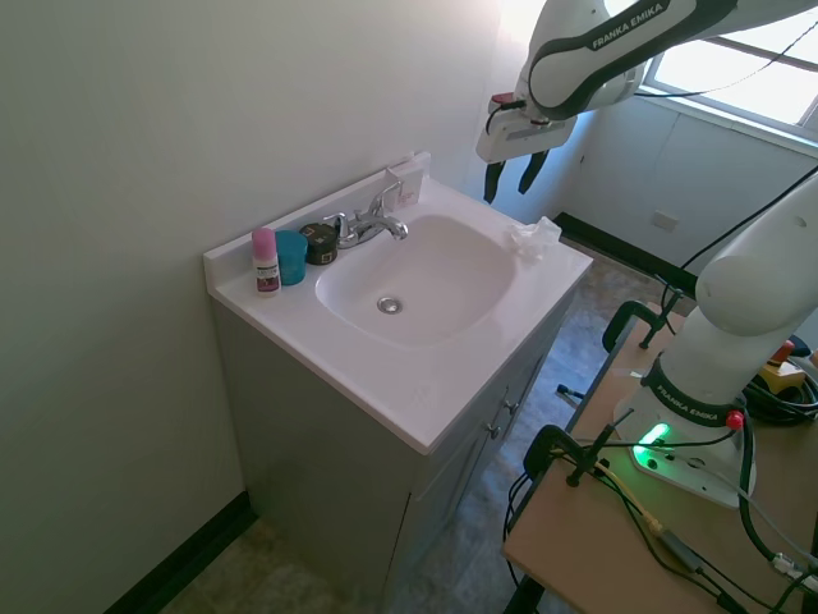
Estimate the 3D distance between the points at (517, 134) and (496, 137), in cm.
4.8
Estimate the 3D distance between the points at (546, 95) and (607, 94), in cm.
8.5
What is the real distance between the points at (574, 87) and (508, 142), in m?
0.193
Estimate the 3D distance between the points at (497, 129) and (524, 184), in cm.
19.5
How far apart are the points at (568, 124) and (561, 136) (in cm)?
2.2
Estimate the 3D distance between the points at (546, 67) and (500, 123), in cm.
14.6
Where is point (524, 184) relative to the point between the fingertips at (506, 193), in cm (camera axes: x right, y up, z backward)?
3.6, 1.9, -0.9
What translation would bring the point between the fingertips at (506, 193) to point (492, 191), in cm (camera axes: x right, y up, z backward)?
-3.4, -0.6, 4.6
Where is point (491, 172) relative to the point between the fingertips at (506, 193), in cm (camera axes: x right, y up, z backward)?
-4.0, 2.3, 6.9
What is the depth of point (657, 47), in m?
0.563
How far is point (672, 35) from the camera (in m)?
0.547
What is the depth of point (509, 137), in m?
0.819
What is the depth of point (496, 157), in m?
0.833
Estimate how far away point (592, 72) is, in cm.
61.6
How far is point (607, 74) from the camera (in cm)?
60.7
